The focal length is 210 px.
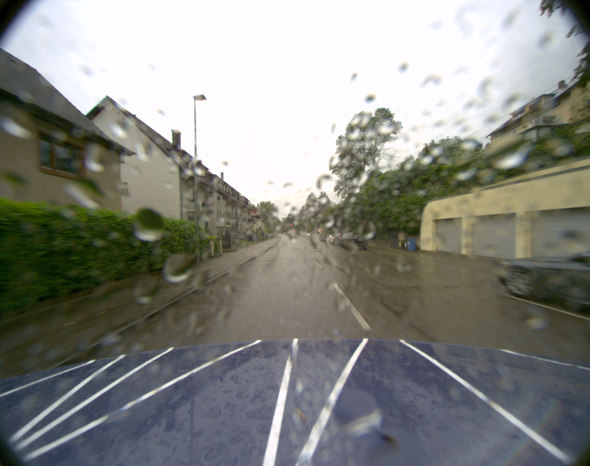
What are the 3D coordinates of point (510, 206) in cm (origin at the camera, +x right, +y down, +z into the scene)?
(1011, -137, 978)

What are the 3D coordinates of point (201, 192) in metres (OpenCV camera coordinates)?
(-10.10, -4.59, 22.10)

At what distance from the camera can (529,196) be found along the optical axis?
9030 mm

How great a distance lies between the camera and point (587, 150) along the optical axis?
12419mm

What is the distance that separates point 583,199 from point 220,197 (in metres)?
27.5

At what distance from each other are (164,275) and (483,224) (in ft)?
52.9

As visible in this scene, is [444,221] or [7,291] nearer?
[7,291]

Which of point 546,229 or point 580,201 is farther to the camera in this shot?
point 546,229

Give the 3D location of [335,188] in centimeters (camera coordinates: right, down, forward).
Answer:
(717, -871, 3822)

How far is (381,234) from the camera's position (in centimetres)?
2294

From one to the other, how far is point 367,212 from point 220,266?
1828 cm

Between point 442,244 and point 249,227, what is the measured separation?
38905 mm

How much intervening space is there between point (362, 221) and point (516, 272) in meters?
23.3

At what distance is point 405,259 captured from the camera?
1319cm

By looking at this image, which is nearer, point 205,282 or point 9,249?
point 9,249

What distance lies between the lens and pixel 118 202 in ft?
37.7

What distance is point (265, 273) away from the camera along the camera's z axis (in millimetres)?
8759

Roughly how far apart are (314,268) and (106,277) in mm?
7064

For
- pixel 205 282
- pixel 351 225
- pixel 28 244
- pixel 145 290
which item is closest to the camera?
pixel 28 244

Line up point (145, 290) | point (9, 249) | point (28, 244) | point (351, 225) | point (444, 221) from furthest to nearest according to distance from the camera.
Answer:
1. point (351, 225)
2. point (444, 221)
3. point (145, 290)
4. point (28, 244)
5. point (9, 249)

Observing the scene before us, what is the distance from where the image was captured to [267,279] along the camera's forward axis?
7499 millimetres

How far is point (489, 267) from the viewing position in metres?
9.30

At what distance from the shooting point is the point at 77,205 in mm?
9363
